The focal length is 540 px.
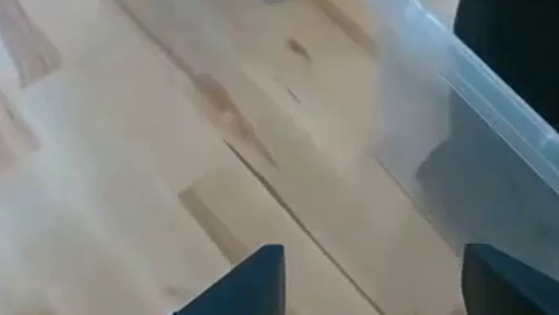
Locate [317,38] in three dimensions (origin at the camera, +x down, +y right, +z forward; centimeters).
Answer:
(-8.4, 2.9, 39.0)

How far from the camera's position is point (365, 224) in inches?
12.44

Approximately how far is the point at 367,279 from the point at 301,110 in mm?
121

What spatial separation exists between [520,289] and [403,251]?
0.765ft

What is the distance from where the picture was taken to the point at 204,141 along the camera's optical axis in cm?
34.9

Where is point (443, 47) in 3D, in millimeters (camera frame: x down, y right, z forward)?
(-39, 59, 190)

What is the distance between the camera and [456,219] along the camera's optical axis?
0.990 ft

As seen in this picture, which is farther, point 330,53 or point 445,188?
point 330,53

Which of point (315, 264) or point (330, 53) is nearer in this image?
point (315, 264)

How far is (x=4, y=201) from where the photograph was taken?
0.334 meters

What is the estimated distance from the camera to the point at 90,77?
14.91 inches

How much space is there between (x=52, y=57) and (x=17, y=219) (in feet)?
0.398

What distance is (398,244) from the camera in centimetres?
30.9

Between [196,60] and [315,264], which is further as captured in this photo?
[196,60]

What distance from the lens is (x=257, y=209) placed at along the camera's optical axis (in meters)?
0.324

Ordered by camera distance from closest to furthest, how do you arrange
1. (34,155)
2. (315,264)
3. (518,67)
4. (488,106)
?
1. (488,106)
2. (518,67)
3. (315,264)
4. (34,155)

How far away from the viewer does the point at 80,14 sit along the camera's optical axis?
1.338 feet

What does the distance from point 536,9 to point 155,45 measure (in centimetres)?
25.1

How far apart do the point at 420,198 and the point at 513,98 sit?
151mm

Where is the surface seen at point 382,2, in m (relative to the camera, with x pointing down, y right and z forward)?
(-0.059, 0.040, 0.207)

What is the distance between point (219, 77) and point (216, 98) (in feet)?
0.059

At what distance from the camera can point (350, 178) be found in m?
0.332

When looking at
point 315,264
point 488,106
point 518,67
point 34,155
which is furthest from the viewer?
point 34,155
